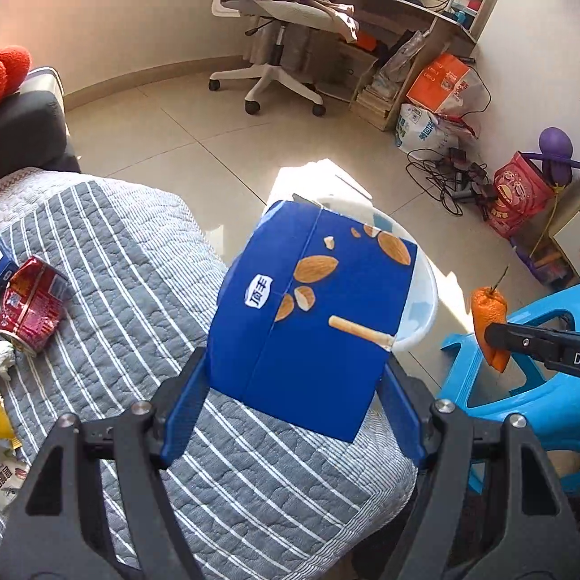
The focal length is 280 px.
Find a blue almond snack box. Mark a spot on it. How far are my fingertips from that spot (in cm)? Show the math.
Where the fingertips would meet: at (290, 354), depth ~ 13.1 cm
Blue almond snack box: at (312, 300), depth ~ 10.0 cm
Ahead = object depth - fingertip depth = 10.0 - 13.1 = -3.1 cm
Right of the fingertips ~ 0.8 cm
Down from the fingertips ~ -2.8 cm
Straight-line distance = sqrt(ahead**2 + right**2 + down**2) = sqrt((-3.1)**2 + 0.8**2 + (-2.8)**2) = 4.3 cm
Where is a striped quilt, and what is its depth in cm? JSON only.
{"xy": [270, 498], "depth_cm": 16.8}
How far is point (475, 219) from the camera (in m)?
0.987
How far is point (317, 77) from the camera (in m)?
1.338
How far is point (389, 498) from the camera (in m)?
0.189
